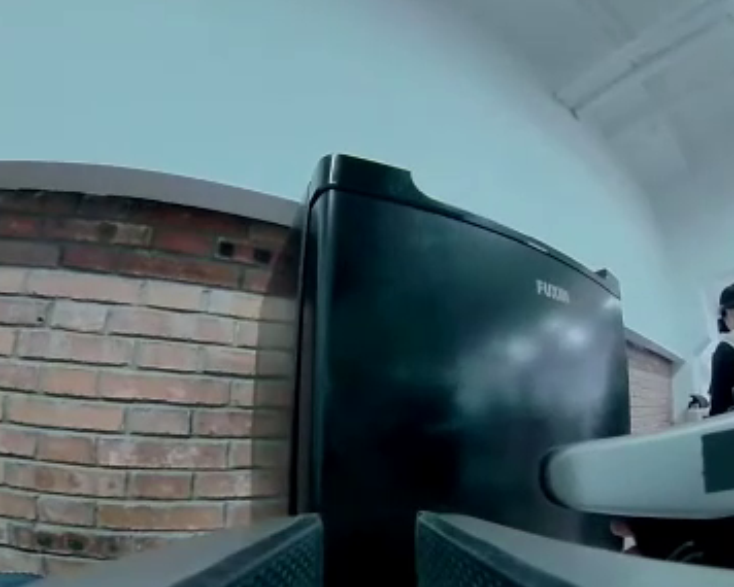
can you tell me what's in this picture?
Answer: a black mini fridge stands against a brick and pale painted wall, with gripper fingers at the bottom, a white rounded object on the right and part of a person at the right edge.
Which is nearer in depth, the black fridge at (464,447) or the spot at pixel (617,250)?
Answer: black fridge at (464,447)
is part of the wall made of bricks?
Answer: yes, the lower part is
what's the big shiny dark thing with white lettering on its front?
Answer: a black mini fridge
